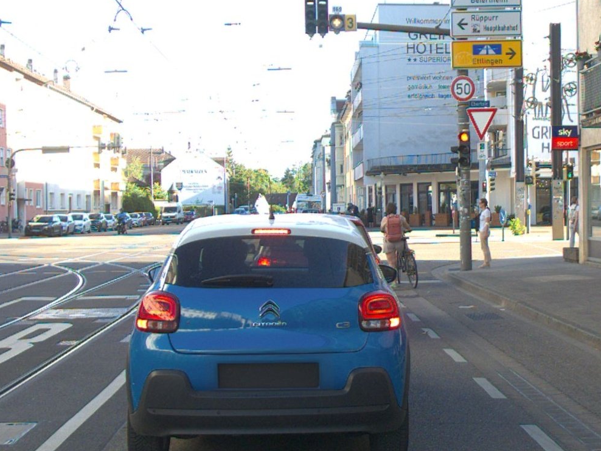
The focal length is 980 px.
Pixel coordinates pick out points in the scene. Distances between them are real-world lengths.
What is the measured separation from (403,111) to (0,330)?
2456 inches

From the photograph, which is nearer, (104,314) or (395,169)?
(104,314)

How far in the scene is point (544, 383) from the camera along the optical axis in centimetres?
884

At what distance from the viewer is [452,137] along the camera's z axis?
73.8 m

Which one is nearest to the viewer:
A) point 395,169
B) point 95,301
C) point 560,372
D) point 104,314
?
point 560,372

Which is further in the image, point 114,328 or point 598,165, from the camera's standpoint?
point 598,165

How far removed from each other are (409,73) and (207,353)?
2739 inches

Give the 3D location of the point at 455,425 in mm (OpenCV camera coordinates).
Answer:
(1137, 1395, 7177)

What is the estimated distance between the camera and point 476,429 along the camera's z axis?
699cm

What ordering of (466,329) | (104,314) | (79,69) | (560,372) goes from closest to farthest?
(560,372) < (466,329) < (104,314) < (79,69)

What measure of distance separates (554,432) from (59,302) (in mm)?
11017

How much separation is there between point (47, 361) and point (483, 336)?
519 cm

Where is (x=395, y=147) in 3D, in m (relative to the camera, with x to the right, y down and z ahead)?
(7.13, -5.60, 73.62)

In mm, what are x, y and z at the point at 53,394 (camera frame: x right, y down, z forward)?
(-2083, 1361, 8522)

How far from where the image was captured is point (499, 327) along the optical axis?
42.2ft

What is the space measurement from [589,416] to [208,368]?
3.39m

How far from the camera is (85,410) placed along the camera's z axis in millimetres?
7754

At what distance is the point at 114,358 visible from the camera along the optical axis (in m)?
10.4

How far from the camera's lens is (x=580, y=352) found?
10394 mm

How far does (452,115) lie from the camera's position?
73.7 metres

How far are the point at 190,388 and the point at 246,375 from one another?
1.05 ft

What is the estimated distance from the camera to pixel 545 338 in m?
11.6

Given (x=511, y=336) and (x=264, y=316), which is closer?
(x=264, y=316)
